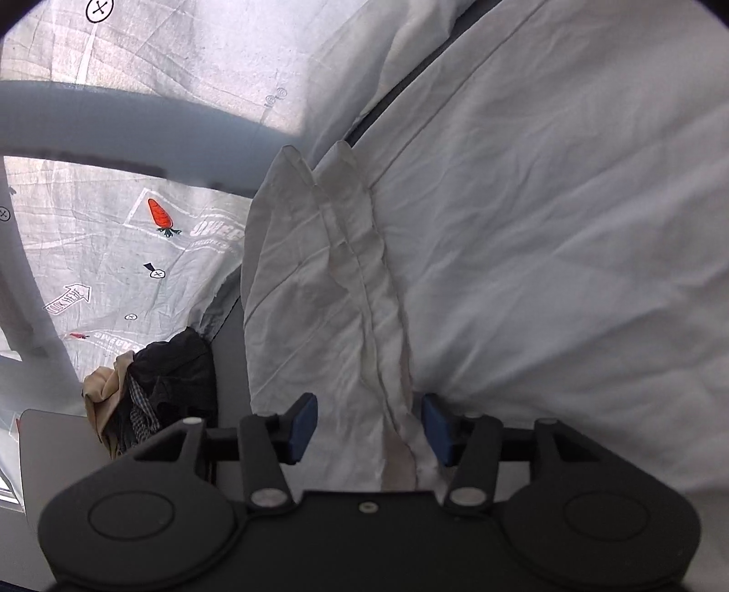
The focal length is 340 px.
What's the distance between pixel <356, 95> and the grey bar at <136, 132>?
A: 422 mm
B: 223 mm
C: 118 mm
B: 223 mm

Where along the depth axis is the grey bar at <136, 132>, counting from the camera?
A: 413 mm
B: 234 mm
B: 234 mm

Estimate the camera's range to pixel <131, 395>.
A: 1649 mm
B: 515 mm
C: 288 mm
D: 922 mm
B: 515 mm

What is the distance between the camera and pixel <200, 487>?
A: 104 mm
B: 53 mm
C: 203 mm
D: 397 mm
B: 53 mm

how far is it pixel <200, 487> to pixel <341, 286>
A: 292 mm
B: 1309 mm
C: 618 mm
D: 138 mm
D: 138 mm

